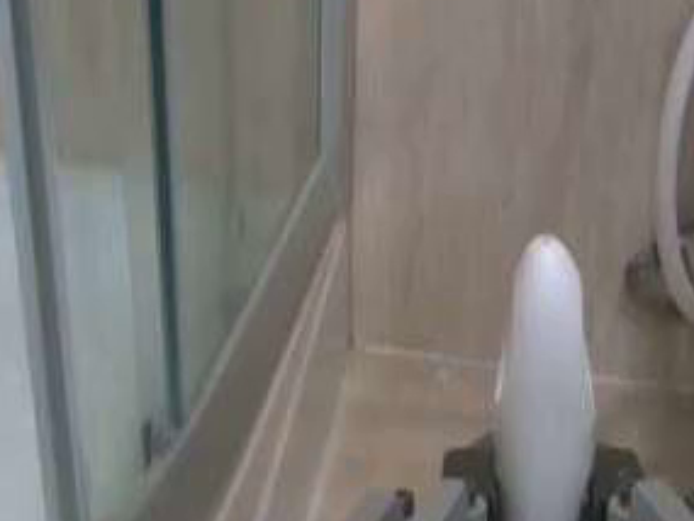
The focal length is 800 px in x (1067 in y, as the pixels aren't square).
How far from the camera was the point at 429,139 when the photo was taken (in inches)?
33.10

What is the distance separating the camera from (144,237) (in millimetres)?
468

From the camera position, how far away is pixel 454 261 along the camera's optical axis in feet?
2.889

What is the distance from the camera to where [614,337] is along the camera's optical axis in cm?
86.9

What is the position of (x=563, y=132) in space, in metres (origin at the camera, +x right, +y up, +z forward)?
(0.227, 0.103, 0.805)

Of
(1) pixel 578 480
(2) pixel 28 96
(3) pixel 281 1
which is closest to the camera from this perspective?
(1) pixel 578 480

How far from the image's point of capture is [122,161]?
44.9 centimetres

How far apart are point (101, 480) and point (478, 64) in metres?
0.491

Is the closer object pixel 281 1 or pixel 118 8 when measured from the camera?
pixel 118 8

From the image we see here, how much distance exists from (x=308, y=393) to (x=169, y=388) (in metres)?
0.228

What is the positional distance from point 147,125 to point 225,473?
20.0 centimetres

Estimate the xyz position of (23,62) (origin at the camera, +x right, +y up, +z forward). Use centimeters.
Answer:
(-13.9, 6.7, 37.9)

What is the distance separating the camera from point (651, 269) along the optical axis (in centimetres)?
80.7

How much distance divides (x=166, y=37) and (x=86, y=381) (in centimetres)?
14.2

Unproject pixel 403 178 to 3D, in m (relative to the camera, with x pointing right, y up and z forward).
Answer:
(0.061, 0.068, 0.860)

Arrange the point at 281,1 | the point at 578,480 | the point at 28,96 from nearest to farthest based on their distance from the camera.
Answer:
1. the point at 578,480
2. the point at 28,96
3. the point at 281,1

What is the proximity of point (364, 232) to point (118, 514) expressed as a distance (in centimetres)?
46.3

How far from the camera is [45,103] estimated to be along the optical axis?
0.393 metres

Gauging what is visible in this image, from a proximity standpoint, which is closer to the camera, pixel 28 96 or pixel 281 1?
pixel 28 96

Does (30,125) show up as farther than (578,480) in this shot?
Yes

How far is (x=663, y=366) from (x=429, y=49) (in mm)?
382

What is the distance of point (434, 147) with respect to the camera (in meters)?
0.842

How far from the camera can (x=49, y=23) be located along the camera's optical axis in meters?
0.392
